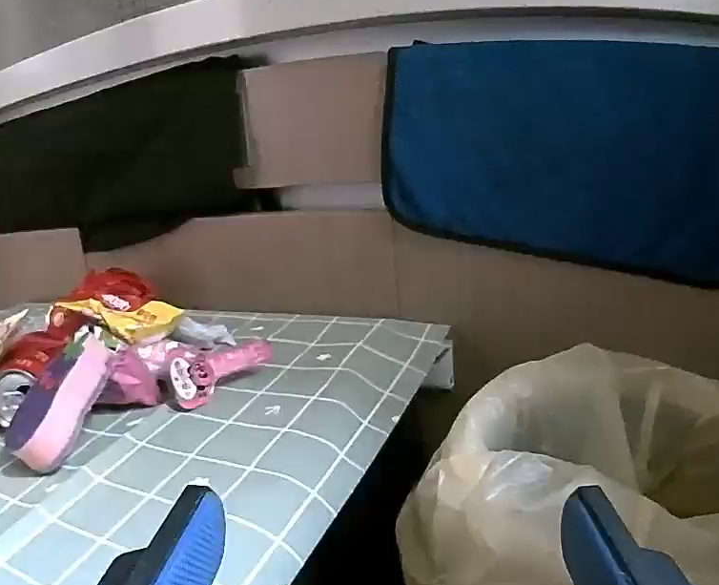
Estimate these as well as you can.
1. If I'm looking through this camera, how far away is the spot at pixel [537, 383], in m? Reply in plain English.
The camera is 0.381 metres from the spot at pixel [537, 383].
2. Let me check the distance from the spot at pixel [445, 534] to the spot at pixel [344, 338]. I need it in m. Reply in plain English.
~0.287 metres
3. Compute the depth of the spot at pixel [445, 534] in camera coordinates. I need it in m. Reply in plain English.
Estimated at 0.291 metres.
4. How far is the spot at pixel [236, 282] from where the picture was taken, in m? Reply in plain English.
0.658 metres.
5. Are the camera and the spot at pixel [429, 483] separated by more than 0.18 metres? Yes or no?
Yes
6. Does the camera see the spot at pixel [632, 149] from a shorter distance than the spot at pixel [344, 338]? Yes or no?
Yes
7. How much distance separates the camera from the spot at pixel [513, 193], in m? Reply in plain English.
I'd say 0.509 metres.
